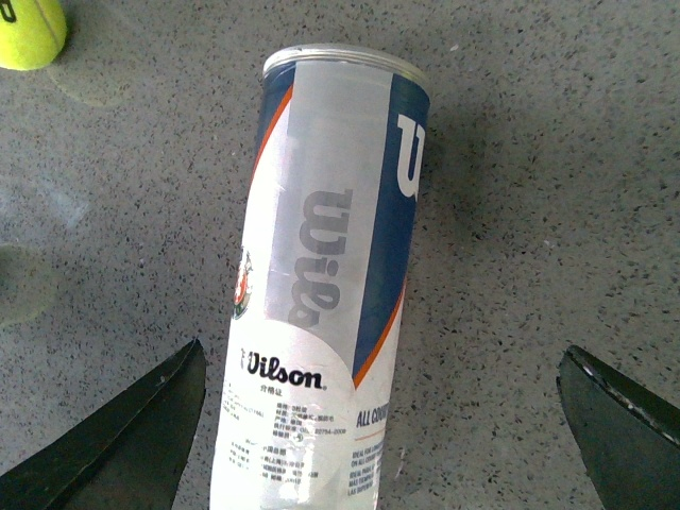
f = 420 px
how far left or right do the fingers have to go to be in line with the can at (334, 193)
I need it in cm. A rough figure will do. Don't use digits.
left: one centimetre
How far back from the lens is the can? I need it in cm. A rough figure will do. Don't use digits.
sixteen centimetres
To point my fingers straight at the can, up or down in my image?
up
